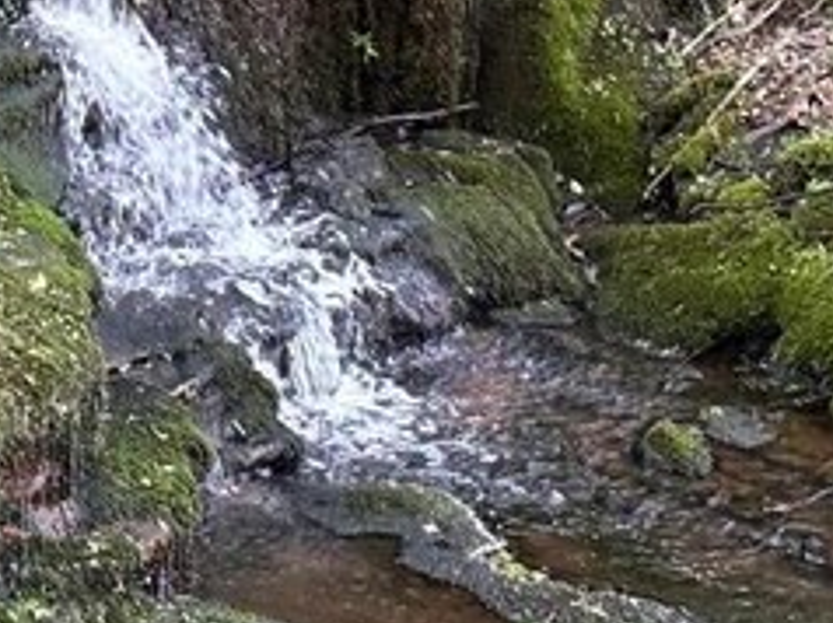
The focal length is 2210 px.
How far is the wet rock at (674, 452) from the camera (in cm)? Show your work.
Opposite edges: (636, 448), (712, 449)
Actual size ≈ 26.5 cm
Apparent size = sqrt((712 - 636)^2 + (449 - 448)^2) = 76 px
Depth = focal length * actual size / apparent size = 2210 * 26.5 / 76 = 770.6 cm
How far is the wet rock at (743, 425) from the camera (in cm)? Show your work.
Opposite edges: (698, 418), (776, 438)
Actual size ≈ 29.0 cm
Apparent size = sqrt((776 - 698)^2 + (438 - 418)^2) = 81 px
Depth = focal length * actual size / apparent size = 2210 * 29.0 / 81 = 791.2 cm
